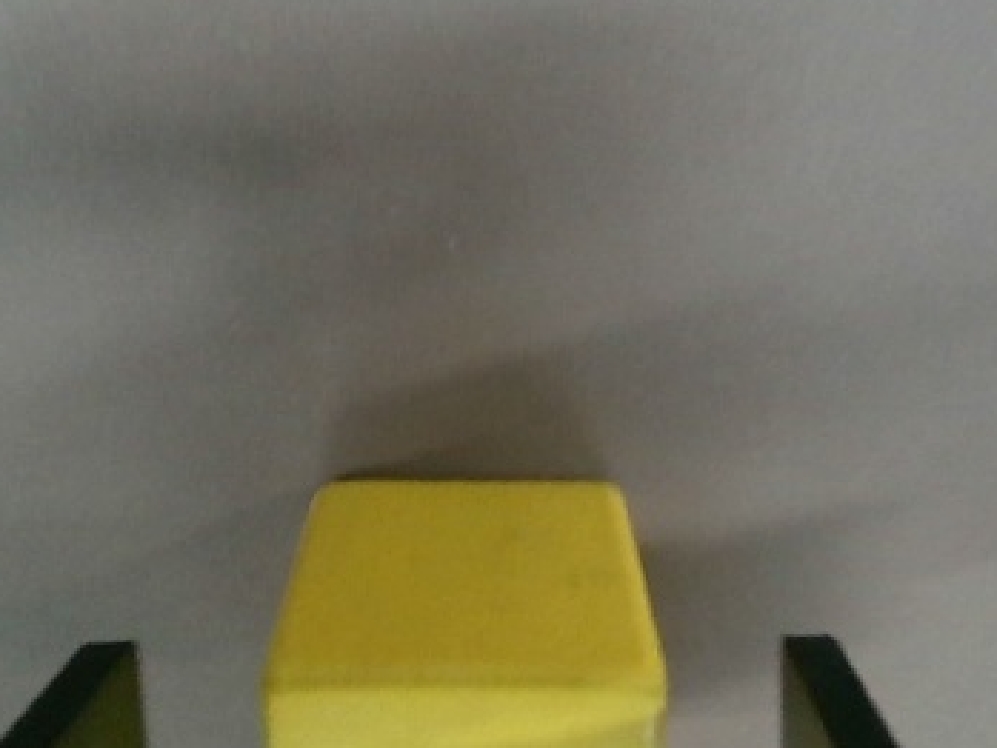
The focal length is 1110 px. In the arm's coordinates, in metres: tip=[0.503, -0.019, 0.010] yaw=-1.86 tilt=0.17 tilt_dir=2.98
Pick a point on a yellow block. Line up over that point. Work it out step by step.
Yellow block: pixel (461, 709)
Spot straight below the gripper: (462, 660)
Gap right in the picture ≈ 0.001 m
Gap up in the picture ≈ 0.018 m (measured in the arm's xy plane; from this camera angle, the point appears below the landing spot)
Picture right, in the arm's axes = (cos(yaw), sin(yaw)) = (cos(-1.86), sin(-1.86)) = (-0.285, -0.958)
Picture up, in the arm's axes = (-sin(yaw), cos(yaw)) = (0.958, -0.285)
Move = gap right × picture right + gap up × picture up = 0.001 × (-0.285, -0.958) + 0.018 × (0.958, -0.285) = (0.017, -0.006) m
Target = tip + move = (0.503, -0.019) + (0.017, -0.006) = (0.520, -0.025) m
Distance to move = √(0.017² + (-0.006)²) = 0.018 m
Already lined up (within 0.02 m)? 0.018 < 0.02, so yes
